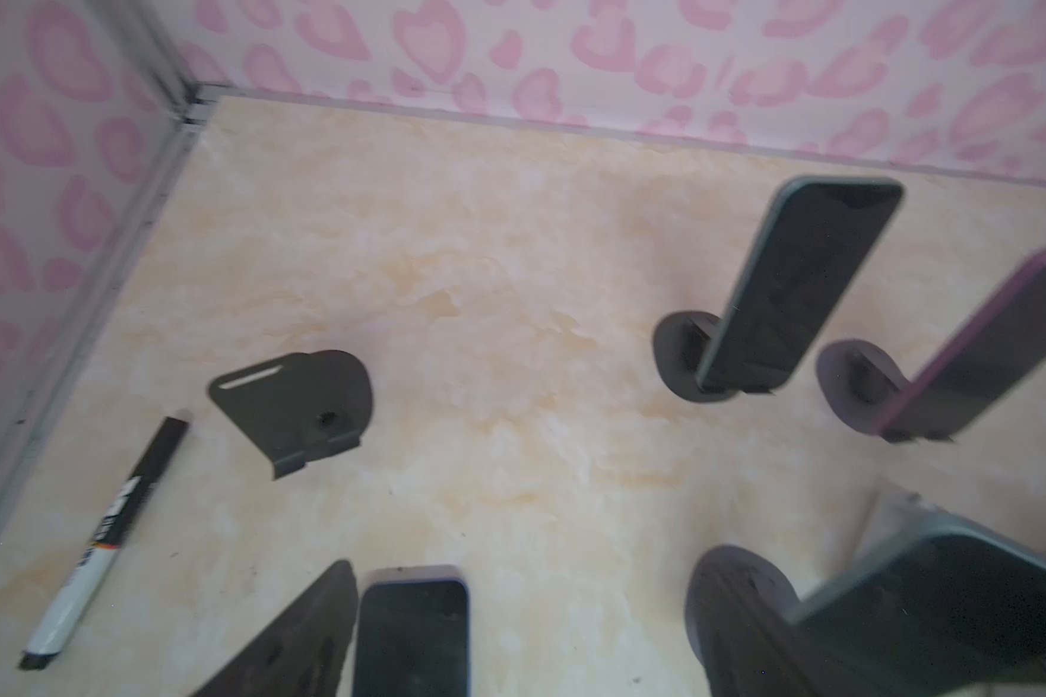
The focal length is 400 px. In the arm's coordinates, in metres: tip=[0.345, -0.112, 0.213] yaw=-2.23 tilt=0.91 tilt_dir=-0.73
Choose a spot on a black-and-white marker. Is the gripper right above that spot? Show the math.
Black-and-white marker: at (82, 585)
Where the gripper would land: (494, 568)
Gap right in the image ≈ -0.255 m
Gap up in the image ≈ -0.005 m
Image right, in the arm's axes = (cos(yaw), sin(yaw)) = (cos(-2.23), sin(-2.23)) = (-0.612, -0.790)
Image up, in the arm's axes = (-sin(yaw), cos(yaw)) = (0.790, -0.612)
Move = gap right × image right + gap up × image up = -0.255 × (-0.612, -0.790) + (-0.005) × (0.790, -0.612) = (0.152, 0.205) m
Target = tip + move = (0.345, -0.112) + (0.152, 0.205) = (0.497, 0.093) m
Distance to move = √(0.152² + 0.205²) = 0.255 m
Lined up (within 0.02 m)? 0.255 ≥ 0.02, so no
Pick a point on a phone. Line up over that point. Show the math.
Phone: at (826, 221)
Where the gripper would land: (494, 568)
Gap right in the image ≈ 0.174 m
Gap up in the image ≈ 0.160 m
Image right, in the arm's axes = (cos(yaw), sin(yaw)) = (cos(-2.23), sin(-2.23)) = (-0.612, -0.790)
Image up, in the arm's axes = (-sin(yaw), cos(yaw)) = (0.790, -0.612)
Move = gap right × image right + gap up × image up = 0.174 × (-0.612, -0.790) + 0.160 × (0.790, -0.612) = (0.020, -0.235) m
Target = tip + move = (0.345, -0.112) + (0.020, -0.235) = (0.365, -0.347) m
Distance to move = √(0.020² + (-0.235)²) = 0.236 m
Lined up already (within 0.02 m)? 0.236 ≥ 0.02, so no
